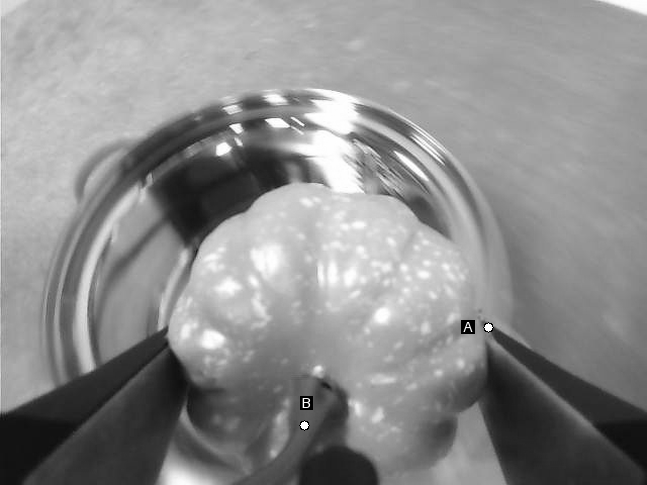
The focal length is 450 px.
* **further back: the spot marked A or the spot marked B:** the spot marked A
